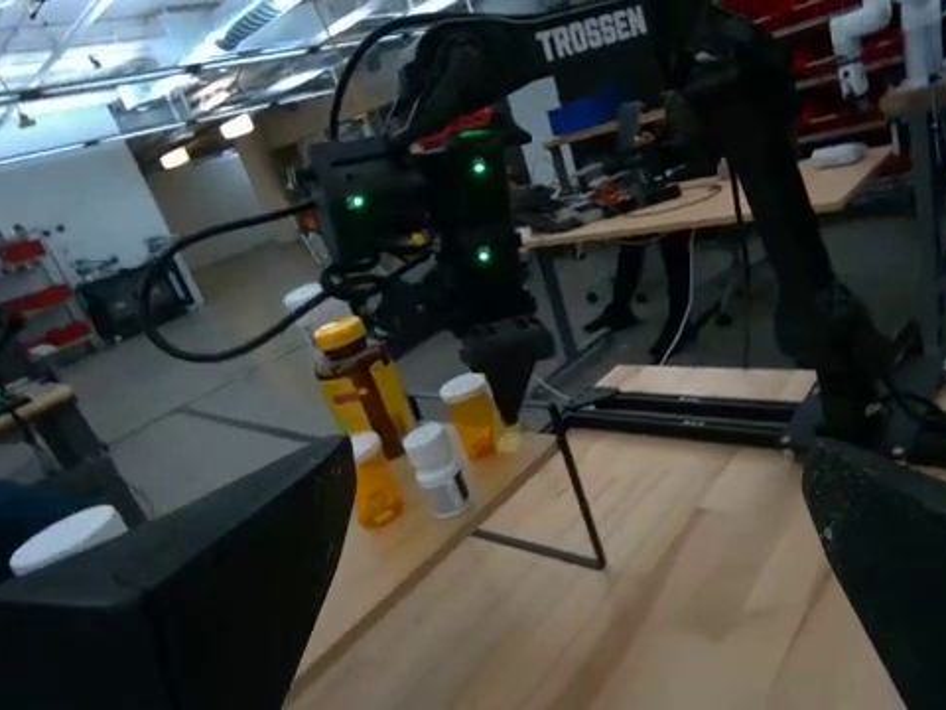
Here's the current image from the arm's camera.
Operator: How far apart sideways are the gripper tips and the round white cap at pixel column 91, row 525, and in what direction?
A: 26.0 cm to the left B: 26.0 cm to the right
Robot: A
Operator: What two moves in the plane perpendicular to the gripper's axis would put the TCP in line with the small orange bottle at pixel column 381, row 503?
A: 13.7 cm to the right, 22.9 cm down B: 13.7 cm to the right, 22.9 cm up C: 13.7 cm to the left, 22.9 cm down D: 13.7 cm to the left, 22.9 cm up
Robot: C
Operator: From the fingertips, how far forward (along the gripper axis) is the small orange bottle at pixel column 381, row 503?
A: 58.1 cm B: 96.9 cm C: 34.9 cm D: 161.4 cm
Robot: C
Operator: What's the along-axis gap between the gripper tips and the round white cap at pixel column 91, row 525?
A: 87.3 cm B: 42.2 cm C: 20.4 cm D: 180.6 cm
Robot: C
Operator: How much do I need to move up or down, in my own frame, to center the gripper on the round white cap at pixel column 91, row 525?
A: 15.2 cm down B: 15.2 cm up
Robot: A
